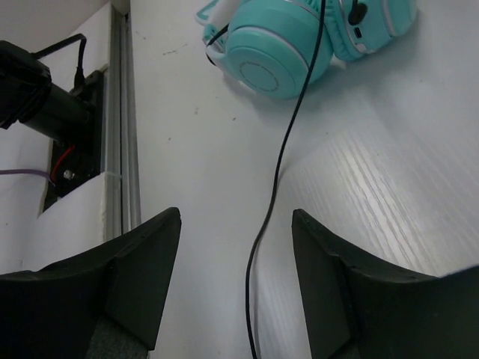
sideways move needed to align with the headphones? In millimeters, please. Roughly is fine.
right 18 mm
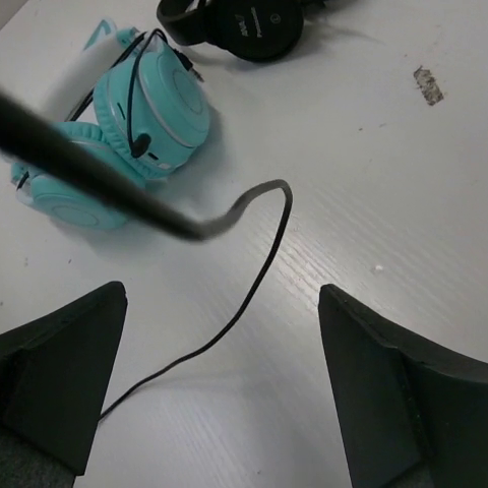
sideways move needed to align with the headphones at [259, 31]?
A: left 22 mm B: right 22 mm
B: right 22 mm
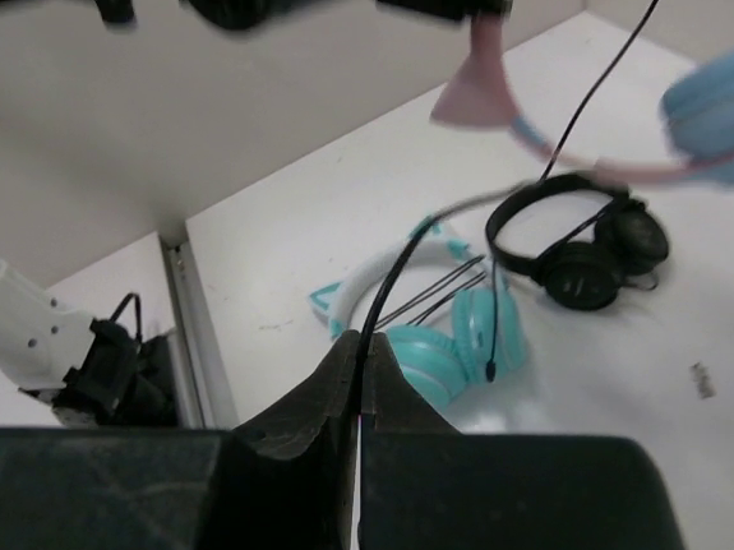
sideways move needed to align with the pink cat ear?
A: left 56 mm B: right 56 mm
B: right 56 mm
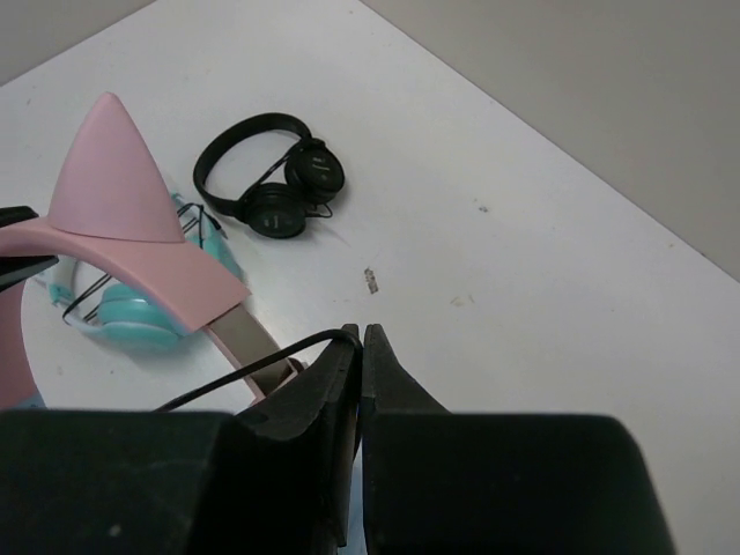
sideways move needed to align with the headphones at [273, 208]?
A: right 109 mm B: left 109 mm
B: left 109 mm
